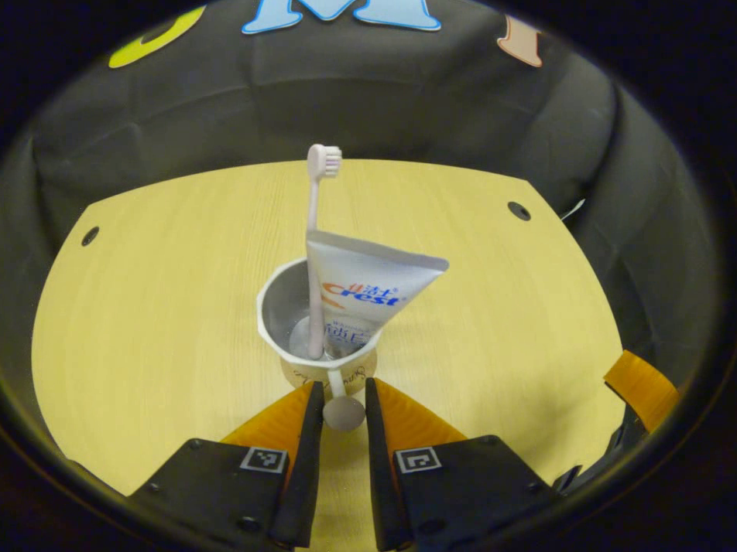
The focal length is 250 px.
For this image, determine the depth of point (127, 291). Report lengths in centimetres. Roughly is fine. I'd say 28 cm.
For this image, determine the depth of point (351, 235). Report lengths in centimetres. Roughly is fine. I'd say 41 cm.
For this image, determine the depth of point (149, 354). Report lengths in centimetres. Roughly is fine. I'd say 24 cm.
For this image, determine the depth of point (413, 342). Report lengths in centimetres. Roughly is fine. I'd say 32 cm.
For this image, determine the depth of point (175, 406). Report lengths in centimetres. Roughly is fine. I'd say 21 cm.
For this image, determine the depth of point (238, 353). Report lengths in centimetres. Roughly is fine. I'd say 27 cm.
